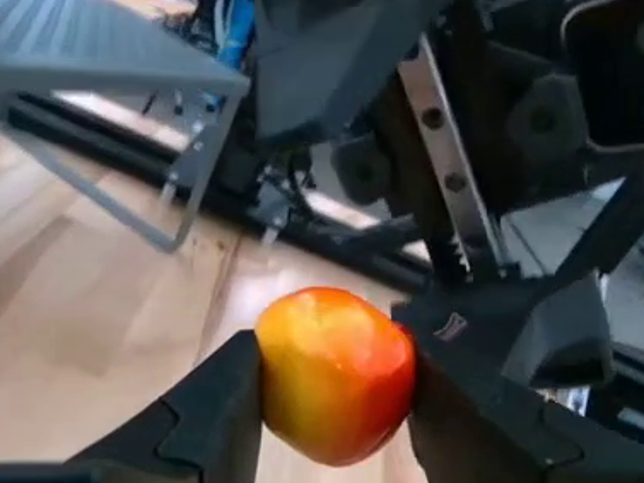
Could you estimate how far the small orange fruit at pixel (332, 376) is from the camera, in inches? 3.4
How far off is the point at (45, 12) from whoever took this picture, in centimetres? 31.7
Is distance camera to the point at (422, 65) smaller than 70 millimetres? No
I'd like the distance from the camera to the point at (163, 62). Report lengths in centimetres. 33.8
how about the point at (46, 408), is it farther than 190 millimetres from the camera Yes
